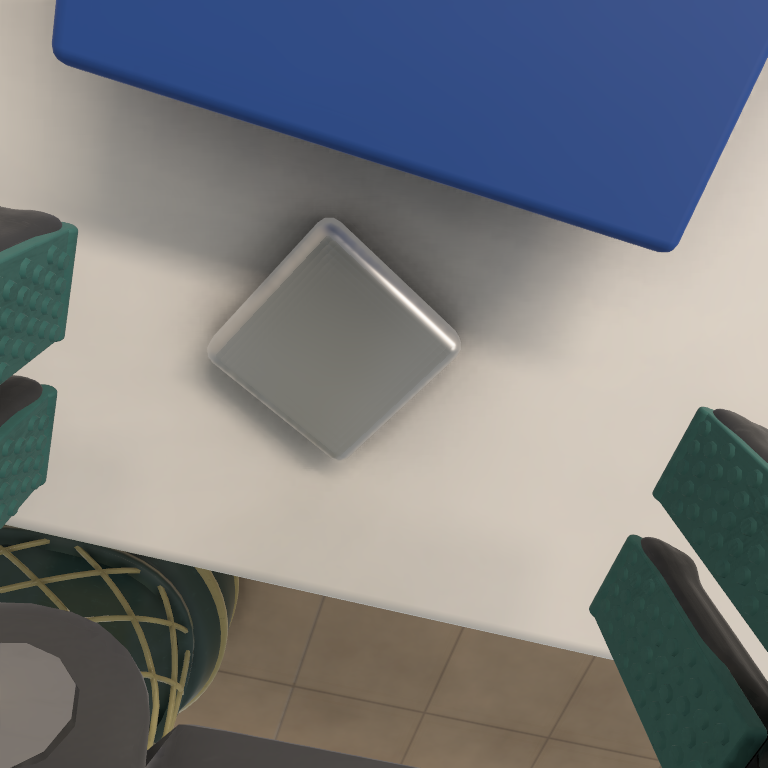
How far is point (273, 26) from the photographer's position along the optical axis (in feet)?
0.41

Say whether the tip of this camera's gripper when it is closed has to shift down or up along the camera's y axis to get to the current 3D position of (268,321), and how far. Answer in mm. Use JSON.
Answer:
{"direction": "up", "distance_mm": 27}

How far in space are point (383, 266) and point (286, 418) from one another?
49 millimetres

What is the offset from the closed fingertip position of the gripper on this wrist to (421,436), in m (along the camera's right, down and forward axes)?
(0.014, 0.005, 0.074)

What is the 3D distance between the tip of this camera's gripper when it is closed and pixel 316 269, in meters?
0.06

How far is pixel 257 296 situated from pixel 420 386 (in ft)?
0.16

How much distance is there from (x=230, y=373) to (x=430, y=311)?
55 mm

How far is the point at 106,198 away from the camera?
0.17 meters

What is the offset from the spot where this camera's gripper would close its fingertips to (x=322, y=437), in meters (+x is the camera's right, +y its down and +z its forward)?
(-0.014, 0.004, 0.060)

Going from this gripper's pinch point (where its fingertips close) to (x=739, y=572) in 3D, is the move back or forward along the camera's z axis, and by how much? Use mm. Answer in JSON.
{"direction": "back", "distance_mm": 23}

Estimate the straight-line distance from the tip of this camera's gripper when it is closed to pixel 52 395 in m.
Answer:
0.06

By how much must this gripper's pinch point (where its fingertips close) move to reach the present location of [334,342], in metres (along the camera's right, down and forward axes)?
(-0.010, -0.022, 0.048)

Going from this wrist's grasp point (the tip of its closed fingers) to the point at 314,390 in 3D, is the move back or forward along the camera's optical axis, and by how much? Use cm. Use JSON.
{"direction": "forward", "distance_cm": 5.4}

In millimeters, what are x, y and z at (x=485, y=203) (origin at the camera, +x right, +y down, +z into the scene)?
(26, -46, 175)

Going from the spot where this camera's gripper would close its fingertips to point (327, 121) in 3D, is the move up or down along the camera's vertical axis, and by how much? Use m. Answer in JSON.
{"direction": "up", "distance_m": 0.061}

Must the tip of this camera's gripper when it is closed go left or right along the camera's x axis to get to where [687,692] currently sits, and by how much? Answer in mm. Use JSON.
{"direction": "right", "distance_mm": 52}

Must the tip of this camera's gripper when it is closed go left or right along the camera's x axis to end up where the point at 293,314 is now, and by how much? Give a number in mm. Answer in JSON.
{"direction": "left", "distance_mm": 20}

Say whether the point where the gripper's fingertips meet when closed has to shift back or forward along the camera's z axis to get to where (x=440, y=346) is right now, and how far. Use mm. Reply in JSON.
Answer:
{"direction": "forward", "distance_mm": 49}

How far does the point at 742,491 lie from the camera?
110mm

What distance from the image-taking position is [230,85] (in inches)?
5.07
